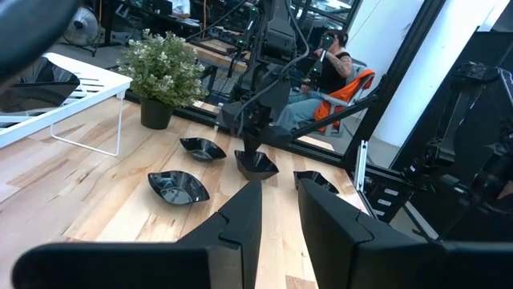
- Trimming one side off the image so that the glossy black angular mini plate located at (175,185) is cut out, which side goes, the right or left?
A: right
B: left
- B
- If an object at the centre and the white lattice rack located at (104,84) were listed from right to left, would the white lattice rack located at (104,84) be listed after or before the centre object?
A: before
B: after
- B
